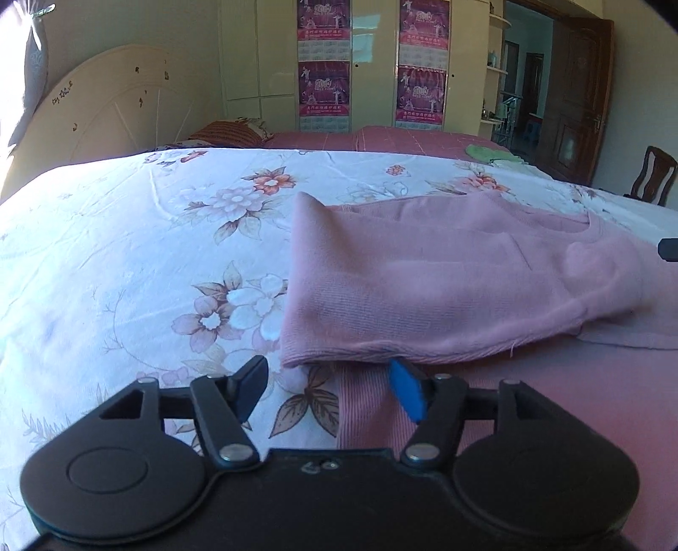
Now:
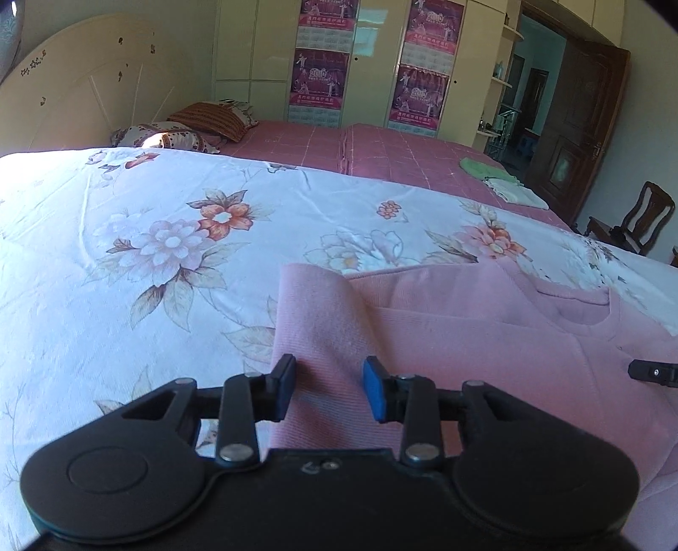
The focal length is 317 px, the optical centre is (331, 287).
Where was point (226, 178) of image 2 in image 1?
[267, 161]
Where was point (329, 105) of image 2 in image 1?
[337, 112]
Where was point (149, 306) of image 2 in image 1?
[228, 232]
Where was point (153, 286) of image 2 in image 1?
[229, 222]
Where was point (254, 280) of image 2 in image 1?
hidden
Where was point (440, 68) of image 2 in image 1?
[436, 64]
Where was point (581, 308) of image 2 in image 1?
[559, 222]
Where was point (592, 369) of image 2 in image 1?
[569, 253]
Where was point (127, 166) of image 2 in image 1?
[182, 161]
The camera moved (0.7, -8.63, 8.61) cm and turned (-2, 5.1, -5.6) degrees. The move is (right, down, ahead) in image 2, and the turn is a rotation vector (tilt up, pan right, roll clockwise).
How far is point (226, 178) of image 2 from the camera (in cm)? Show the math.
Same point in image 1: (267, 161)
Lens distortion: too large to triangulate
Depth by eye ≈ 33.3 cm
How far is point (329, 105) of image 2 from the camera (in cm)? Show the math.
Same point in image 1: (337, 112)
Lens distortion: too large to triangulate
Depth by eye ≈ 205.6 cm
